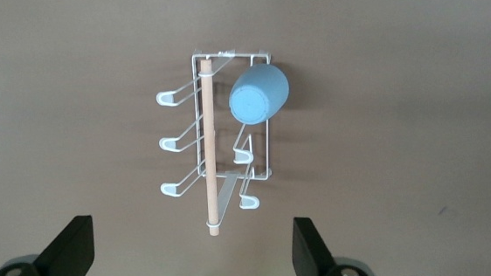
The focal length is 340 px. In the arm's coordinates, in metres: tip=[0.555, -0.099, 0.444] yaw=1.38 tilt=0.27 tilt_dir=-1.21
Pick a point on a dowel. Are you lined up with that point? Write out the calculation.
Dowel: at (206, 62)
Where the gripper would land: (256, 109)
Error right in the picture ≈ -0.059 m
Error up in the picture ≈ 0.061 m
Picture right, in the arm's axes = (cos(yaw), sin(yaw)) = (cos(1.38), sin(1.38)) = (0.190, 0.982)
Picture up, in the arm's axes = (-sin(yaw), cos(yaw)) = (-0.982, 0.190)
Move = error right × picture right + error up × picture up = -0.059 × (0.190, 0.982) + 0.061 × (-0.982, 0.190) = (-0.071, -0.046) m
Target = tip + move = (0.555, -0.099) + (-0.071, -0.046) = (0.484, -0.145) m
Distance to move = √((-0.071)² + (-0.046)²) = 0.085 m
Lined up (within 0.02 m)? 0.085 ≥ 0.02, so no
